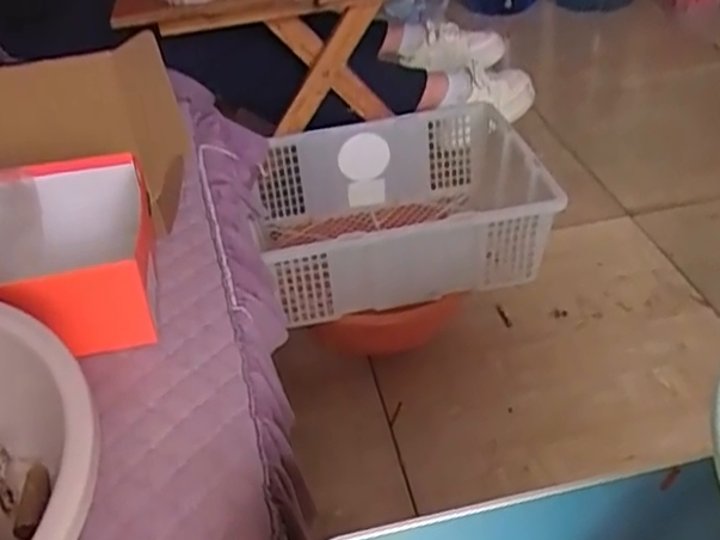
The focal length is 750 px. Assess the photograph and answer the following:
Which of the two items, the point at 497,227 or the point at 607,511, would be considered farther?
the point at 497,227

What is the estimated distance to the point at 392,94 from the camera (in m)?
1.39

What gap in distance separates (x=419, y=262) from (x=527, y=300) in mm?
313

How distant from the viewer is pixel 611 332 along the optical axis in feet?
4.26

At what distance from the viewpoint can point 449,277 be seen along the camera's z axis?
3.649 ft

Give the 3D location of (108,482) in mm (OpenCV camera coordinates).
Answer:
(-190, 160, 558)

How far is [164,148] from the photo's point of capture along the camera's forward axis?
3.928 ft

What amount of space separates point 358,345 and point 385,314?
69 mm

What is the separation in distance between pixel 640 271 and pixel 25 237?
104.4cm

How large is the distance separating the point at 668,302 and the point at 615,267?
114mm

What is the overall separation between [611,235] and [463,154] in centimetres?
33.9

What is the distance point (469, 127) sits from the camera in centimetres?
124.6

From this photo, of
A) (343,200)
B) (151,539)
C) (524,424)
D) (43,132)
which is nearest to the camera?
(151,539)

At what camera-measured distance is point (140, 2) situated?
40.93 inches

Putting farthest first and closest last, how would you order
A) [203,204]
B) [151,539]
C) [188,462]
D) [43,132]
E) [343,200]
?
1. [343,200]
2. [43,132]
3. [203,204]
4. [188,462]
5. [151,539]

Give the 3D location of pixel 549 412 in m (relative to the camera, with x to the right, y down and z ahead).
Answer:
(0.287, 0.216, 1.155)

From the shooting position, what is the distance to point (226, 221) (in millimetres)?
860

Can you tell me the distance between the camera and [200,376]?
66.3 cm

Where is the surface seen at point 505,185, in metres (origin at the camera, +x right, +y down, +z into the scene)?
(0.233, -0.135, 1.220)

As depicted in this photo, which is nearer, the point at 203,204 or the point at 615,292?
the point at 203,204

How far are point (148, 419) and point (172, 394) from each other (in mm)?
32

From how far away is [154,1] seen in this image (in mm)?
1047

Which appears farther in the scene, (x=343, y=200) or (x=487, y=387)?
(x=343, y=200)
